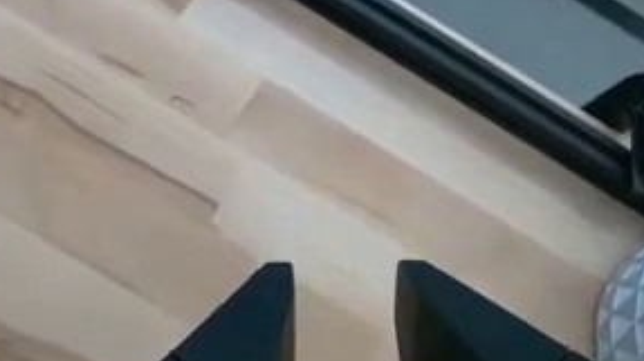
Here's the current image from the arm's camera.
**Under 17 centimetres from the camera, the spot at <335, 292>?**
No

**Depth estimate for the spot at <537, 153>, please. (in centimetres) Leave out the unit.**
42.1

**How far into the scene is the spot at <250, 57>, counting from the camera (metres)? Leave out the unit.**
0.384

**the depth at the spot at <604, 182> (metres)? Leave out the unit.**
0.419

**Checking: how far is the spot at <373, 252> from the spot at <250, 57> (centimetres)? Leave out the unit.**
12.0

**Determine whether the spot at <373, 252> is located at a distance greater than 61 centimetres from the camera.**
No

